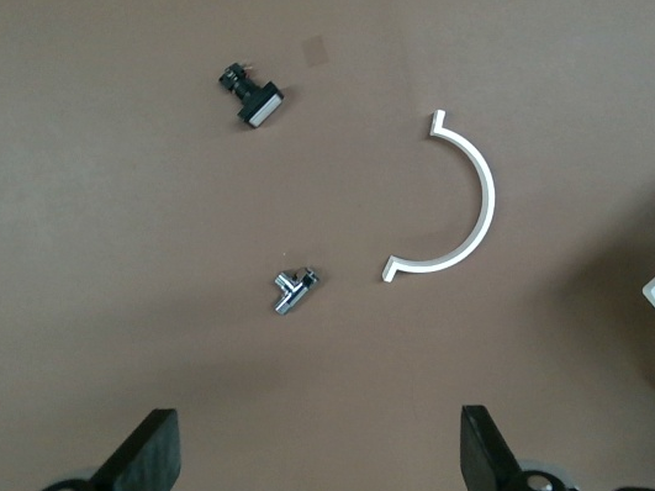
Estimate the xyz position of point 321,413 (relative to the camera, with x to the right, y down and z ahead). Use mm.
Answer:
(-7, 200, 572)

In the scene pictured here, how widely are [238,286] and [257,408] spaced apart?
0.15 metres

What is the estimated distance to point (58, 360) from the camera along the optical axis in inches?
22.55

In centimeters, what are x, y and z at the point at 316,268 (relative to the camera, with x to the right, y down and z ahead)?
(-1.2, 2.6, 54.8)

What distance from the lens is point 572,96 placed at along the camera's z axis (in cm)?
51.3

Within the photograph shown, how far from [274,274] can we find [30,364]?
306 mm

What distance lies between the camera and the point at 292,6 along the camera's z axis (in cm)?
51.0

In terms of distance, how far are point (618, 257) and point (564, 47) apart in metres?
0.25

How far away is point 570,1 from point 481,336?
38.5 centimetres

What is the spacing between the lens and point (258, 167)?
1.753ft

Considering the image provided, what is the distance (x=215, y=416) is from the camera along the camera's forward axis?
57.6 cm

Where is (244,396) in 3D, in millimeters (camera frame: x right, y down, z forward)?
(-97, 178, 572)

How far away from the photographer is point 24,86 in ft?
1.74

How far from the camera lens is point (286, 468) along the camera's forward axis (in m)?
0.58

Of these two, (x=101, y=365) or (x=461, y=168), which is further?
(x=101, y=365)

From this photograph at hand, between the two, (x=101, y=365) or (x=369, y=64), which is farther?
(x=101, y=365)

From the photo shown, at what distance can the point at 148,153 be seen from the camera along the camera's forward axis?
21.12 inches

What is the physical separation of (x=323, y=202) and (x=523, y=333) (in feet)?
0.92

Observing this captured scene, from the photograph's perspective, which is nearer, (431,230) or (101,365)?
(431,230)

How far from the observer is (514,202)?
53.0 cm

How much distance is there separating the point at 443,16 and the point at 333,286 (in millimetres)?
321
